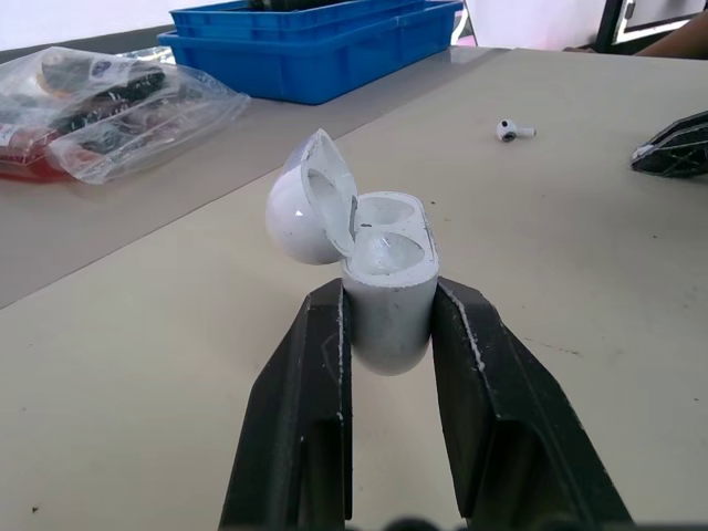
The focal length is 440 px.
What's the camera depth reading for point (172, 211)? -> That's 10.3 in.
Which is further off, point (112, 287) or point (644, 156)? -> The more distant is point (644, 156).
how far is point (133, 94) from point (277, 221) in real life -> Close to 13.3 in.
